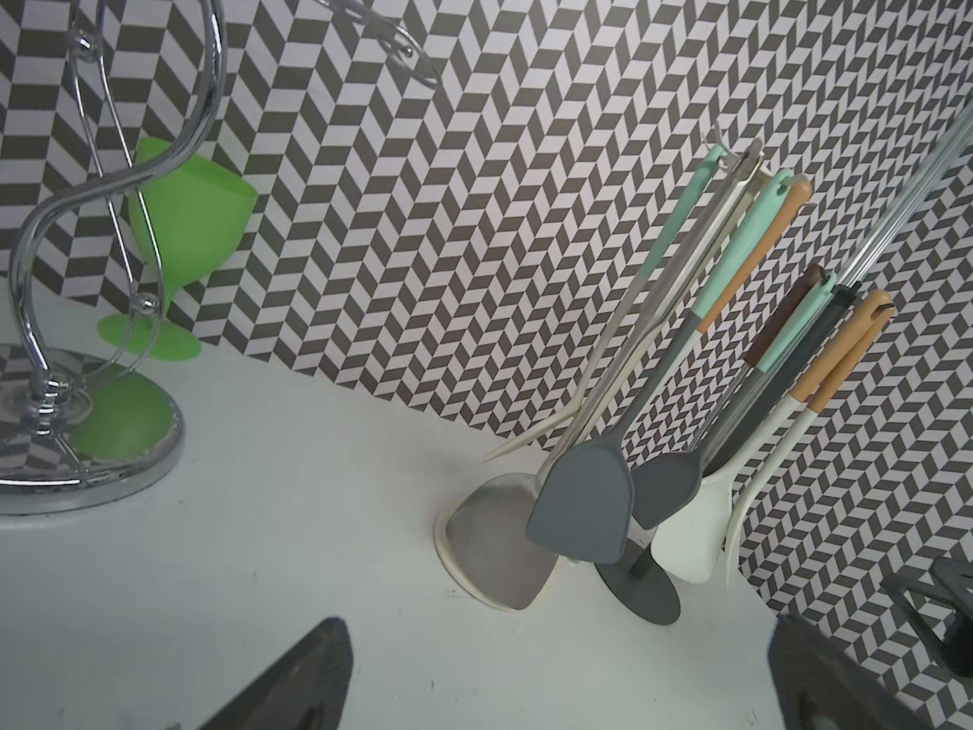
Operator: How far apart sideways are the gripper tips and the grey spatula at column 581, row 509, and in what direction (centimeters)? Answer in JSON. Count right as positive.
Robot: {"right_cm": 3.6}
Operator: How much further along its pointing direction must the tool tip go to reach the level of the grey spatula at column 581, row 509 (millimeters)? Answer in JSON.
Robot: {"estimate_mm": 212}
